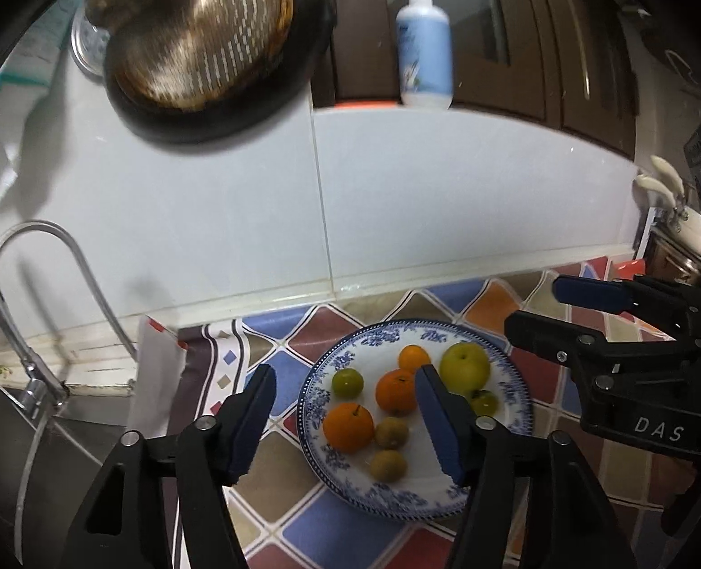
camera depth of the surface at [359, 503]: 6.0 in
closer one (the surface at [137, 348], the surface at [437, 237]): The surface at [137, 348]
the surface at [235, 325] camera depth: 11.4 in
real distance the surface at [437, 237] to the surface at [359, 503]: 11.2 in
